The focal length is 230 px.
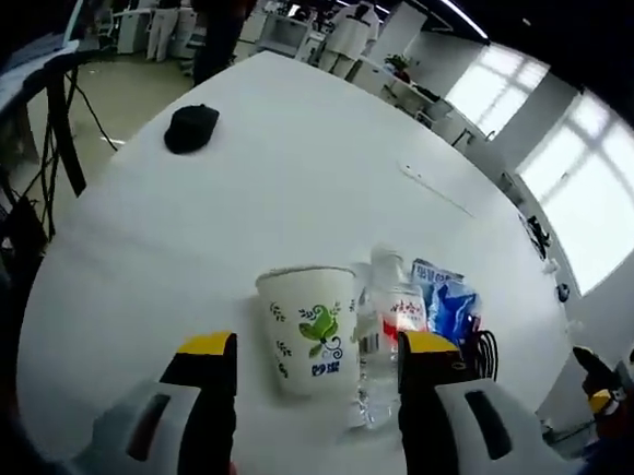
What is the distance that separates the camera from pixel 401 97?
9.206ft

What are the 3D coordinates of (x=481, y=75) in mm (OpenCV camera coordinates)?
(2868, -2803, 2464)

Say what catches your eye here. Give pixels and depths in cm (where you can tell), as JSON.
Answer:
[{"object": "clear water bottle", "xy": [391, 329]}, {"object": "white table", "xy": [289, 180], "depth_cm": 27.7}, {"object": "thin flat strip", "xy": [436, 191], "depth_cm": 47.3}, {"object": "white paper cup", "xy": [308, 329], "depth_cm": 12.7}, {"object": "blue packet", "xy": [444, 301], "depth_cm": 24.1}, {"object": "black cable coil", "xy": [486, 351]}]

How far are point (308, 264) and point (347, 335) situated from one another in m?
0.099

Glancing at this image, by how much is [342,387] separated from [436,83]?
539.6 centimetres

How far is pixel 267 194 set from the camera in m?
0.248

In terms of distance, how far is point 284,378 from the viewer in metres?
0.122

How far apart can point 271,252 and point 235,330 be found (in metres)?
0.080

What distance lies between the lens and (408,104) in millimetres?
2799

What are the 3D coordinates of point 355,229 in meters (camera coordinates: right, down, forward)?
(0.047, -0.009, 0.276)

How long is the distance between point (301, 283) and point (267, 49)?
2452 mm

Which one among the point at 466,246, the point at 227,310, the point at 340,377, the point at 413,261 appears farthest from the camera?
the point at 466,246

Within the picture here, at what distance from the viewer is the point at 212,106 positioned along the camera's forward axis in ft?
1.007

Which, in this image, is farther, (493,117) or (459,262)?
(493,117)

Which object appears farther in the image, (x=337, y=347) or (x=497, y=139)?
(x=497, y=139)

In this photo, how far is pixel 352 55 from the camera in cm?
187.9

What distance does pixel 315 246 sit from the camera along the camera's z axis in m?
0.236

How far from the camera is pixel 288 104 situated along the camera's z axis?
411 millimetres
